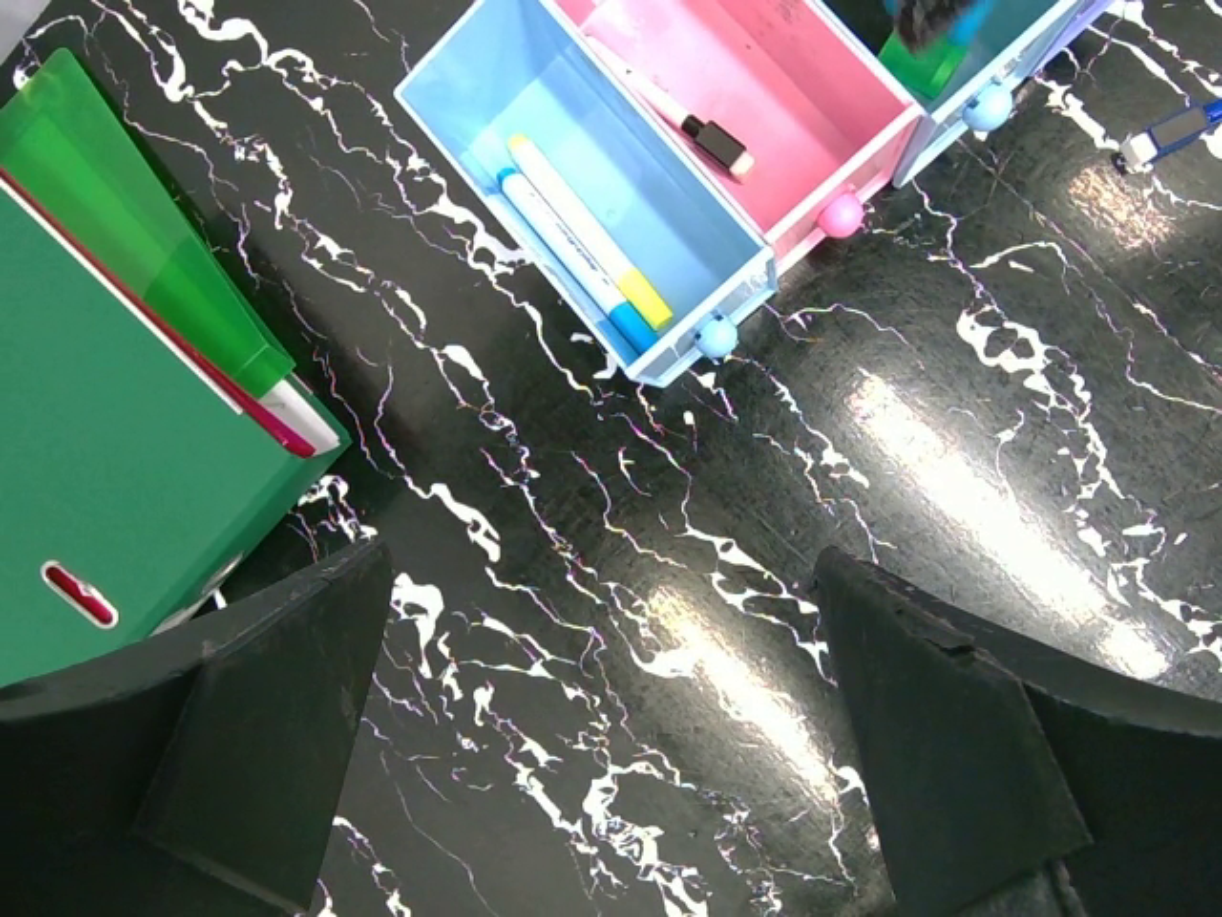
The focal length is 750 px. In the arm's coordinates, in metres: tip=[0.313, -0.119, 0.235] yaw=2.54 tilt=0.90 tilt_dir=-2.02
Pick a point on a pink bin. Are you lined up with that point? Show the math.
Pink bin: at (770, 67)
Spot straight below the gripper: (693, 516)
Error right in the image ≈ 0.036 m
Error up in the image ≈ 0.218 m
Image right, in the arm's axes = (cos(yaw), sin(yaw)) = (cos(2.54), sin(2.54)) = (-0.824, 0.566)
Image up, in the arm's axes = (-sin(yaw), cos(yaw)) = (-0.566, -0.824)
Move = error right × image right + error up × image up = 0.036 × (-0.824, 0.566) + 0.218 × (-0.566, -0.824) = (-0.153, -0.159) m
Target = tip + move = (0.313, -0.119) + (-0.153, -0.159) = (0.160, -0.278) m
Distance to move = √((-0.153)² + (-0.159)²) = 0.221 m
Lined up (within 0.02 m)? 0.221 ≥ 0.02, so no
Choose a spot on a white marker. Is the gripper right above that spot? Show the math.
White marker: at (548, 182)
Spot straight below the gripper: (693, 516)
Error right in the image ≈ -0.072 m
Error up in the image ≈ 0.165 m
Image right, in the arm's axes = (cos(yaw), sin(yaw)) = (cos(2.54), sin(2.54)) = (-0.824, 0.566)
Image up, in the arm's axes = (-sin(yaw), cos(yaw)) = (-0.566, -0.824)
Move = error right × image right + error up × image up = -0.072 × (-0.824, 0.566) + 0.165 × (-0.566, -0.824) = (-0.034, -0.177) m
Target = tip + move = (0.313, -0.119) + (-0.034, -0.177) = (0.279, -0.296) m
Distance to move = √((-0.034)² + (-0.177)²) = 0.180 m
Lined up (within 0.02 m)? 0.180 ≥ 0.02, so no
